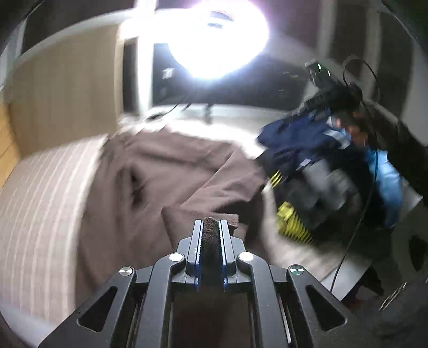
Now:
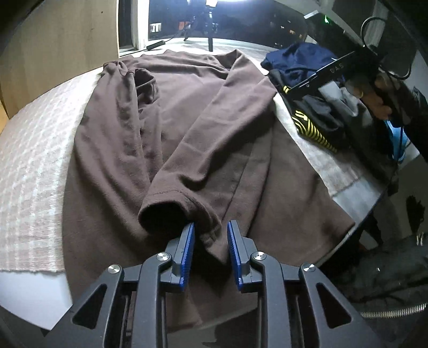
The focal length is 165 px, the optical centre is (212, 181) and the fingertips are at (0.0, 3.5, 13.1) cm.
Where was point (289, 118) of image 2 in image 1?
[273, 216]
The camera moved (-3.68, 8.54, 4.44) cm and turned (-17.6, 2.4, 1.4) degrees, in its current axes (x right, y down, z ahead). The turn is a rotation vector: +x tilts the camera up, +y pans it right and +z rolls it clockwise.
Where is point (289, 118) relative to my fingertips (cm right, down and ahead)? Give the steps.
Match in image 1: (273, 216)
Lens distortion: too large to triangulate
Estimated depth ≈ 26.4 cm
Right of the camera ≈ 14.1 cm
Down from the camera ≈ -11.5 cm
From the fingertips = (right, down, depth) − fingertips = (14.1, -11.5, 26.4) − (0.0, 3.5, 13.1) = (14.1, -15.0, 13.3) cm
Would the fingertips close on that exact spot? no
